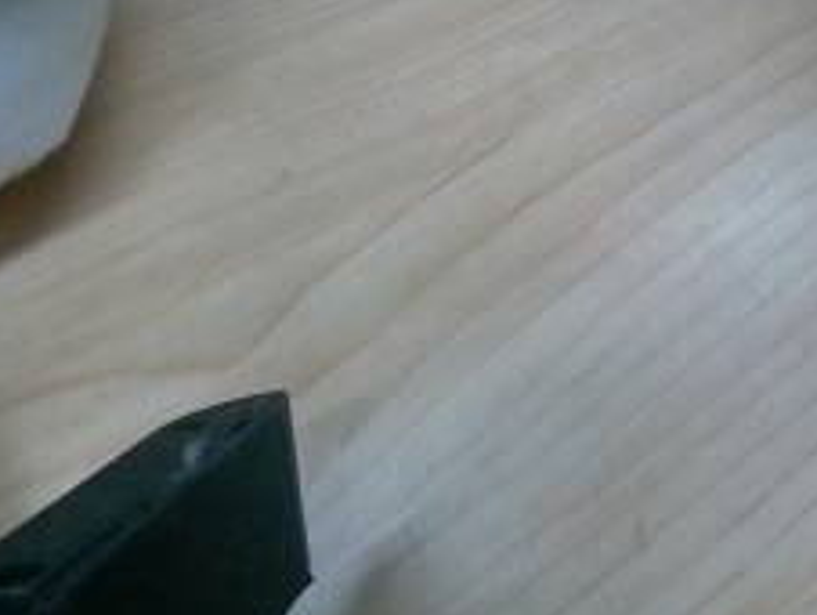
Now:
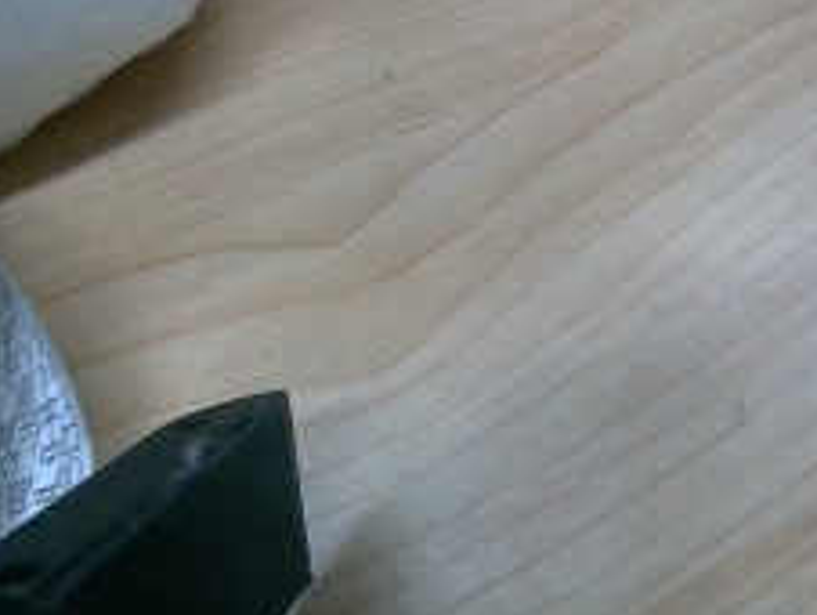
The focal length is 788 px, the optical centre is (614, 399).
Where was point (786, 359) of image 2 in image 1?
[689, 475]
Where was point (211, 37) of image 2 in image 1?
[94, 141]
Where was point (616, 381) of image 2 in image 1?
[518, 506]
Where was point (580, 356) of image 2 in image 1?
[482, 480]
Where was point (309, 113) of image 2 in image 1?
[201, 221]
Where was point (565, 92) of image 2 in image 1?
[466, 190]
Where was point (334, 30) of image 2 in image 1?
[227, 127]
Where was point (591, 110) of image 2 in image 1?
[492, 209]
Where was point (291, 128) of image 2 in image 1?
[182, 238]
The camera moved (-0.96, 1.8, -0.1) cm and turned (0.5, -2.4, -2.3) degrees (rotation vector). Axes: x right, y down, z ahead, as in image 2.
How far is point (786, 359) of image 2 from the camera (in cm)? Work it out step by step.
Match in image 1: (689, 475)
Lens distortion: small
Without the rotation = (689, 475) rotated by (-0.5, 2.4, 2.3) degrees = (719, 486)
Disparity in y = 486 − 359 = 127 px
Pixels from centre = 486 − 399 = 87 px
Depth = (focal length × move down − pixels from centre × move ahead) / disparity = (788 × 1.8 − 87 × (-0.1)) / 127 = (1418.4 − (-8.7)) / 127 = 1427.1 / 127 = 11.2 cm
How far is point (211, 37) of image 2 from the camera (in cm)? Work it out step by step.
Match in image 1: (94, 141)
Lens distortion: small
Without the rotation = (94, 141) rotated by (-0.5, 2.4, 2.3) degrees = (152, 136)
Disparity in y = 136 − 37 = 99 px
Pixels from centre = 136 − 399 = -263 px
Depth = (focal length × move down − pixels from centre × move ahead) / disparity = (788 × 1.8 − (-263) × (-0.1)) / 99 = (1418.4 − 26.3) / 99 = 1392.1 / 99 = 14.1 cm
